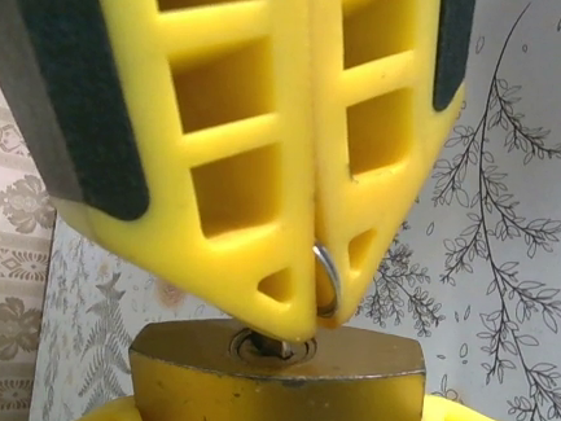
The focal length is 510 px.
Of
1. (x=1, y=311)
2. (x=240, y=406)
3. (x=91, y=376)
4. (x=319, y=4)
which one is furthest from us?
(x=1, y=311)

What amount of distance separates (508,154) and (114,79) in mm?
177

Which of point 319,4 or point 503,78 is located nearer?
point 319,4

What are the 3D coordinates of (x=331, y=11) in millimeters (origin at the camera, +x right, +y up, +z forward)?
(5, 20, 52)

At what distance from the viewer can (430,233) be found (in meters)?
0.206

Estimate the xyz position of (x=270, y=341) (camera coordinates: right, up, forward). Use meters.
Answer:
(-0.002, -0.021, 0.078)

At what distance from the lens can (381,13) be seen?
6.0 centimetres

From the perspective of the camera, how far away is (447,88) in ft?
0.215

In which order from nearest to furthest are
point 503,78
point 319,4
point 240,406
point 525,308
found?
point 319,4, point 240,406, point 525,308, point 503,78

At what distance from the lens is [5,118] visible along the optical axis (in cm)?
57.7

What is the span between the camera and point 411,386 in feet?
0.241

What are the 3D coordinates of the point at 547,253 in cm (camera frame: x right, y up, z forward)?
(9.1, -1.5, 17.1)

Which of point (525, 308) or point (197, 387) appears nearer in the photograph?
point (197, 387)

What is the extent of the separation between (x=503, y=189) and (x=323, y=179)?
15.0 cm

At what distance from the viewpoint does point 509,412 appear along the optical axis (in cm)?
16.8

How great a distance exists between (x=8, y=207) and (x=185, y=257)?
591 mm

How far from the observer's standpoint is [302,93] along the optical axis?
0.171ft

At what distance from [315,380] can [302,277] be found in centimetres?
1.8

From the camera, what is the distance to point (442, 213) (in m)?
0.204

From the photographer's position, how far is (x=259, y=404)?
0.071 m

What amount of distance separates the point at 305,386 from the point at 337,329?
1.8cm

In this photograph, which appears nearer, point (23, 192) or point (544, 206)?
point (544, 206)

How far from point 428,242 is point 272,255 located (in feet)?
0.525
